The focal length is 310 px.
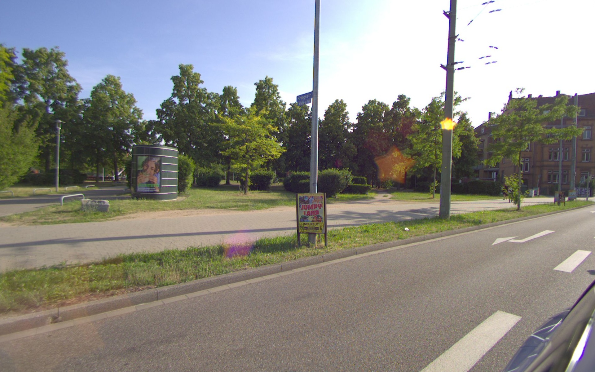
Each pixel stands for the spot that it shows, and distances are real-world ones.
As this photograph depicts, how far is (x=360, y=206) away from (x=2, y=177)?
1982 centimetres

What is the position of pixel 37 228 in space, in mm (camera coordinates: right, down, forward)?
(-6128, 1043, 7349)

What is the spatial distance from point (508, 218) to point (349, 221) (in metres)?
7.91

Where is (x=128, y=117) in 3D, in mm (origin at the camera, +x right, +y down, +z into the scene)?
(-20973, -7884, 39152)

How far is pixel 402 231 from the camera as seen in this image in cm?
872

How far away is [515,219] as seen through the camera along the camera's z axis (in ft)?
44.5

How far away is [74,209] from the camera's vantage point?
10378 millimetres

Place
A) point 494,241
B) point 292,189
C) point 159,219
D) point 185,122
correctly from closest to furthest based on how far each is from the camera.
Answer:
point 494,241 < point 159,219 < point 292,189 < point 185,122

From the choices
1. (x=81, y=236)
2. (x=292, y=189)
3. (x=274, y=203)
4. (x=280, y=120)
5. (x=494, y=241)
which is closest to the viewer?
(x=81, y=236)

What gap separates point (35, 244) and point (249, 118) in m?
18.8

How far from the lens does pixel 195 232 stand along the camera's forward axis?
768 centimetres

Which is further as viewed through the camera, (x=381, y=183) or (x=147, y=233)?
(x=381, y=183)

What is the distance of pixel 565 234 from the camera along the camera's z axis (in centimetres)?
963

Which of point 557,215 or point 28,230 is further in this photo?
point 557,215

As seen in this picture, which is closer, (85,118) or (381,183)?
(85,118)

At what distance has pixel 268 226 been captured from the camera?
896 centimetres

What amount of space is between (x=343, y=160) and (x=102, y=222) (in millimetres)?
33174

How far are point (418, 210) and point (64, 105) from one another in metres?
40.9

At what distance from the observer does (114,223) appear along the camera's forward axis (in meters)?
8.26

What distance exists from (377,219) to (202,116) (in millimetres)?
31439

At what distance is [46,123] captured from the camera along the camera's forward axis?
33.4 meters

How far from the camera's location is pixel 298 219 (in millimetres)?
7010

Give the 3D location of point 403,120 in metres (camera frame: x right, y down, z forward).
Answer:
(16.58, -9.04, 46.35)
